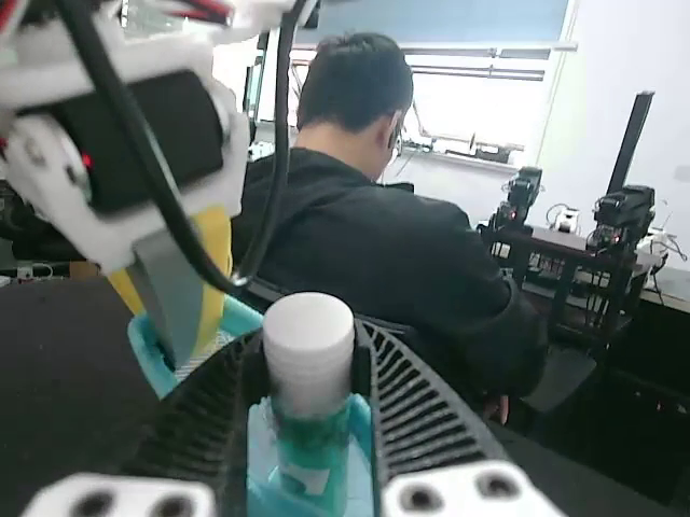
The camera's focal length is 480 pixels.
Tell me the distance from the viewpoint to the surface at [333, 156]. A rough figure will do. 77 cm
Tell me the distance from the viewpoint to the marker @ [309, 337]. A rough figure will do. 11 cm
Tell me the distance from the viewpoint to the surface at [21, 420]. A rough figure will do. 33 cm
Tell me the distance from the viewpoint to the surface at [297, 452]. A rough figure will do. 13 cm
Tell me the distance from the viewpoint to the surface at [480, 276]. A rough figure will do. 62 cm
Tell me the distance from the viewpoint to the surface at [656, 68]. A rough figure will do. 210 cm
